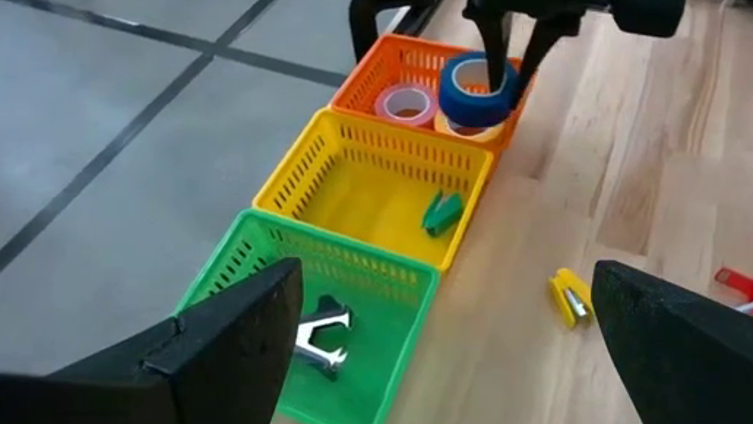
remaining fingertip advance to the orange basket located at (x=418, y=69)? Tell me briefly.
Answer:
Looks like 38.2 cm.
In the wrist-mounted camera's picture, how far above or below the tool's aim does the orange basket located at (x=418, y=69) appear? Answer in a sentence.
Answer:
Moving 2.4 cm up aligns it.
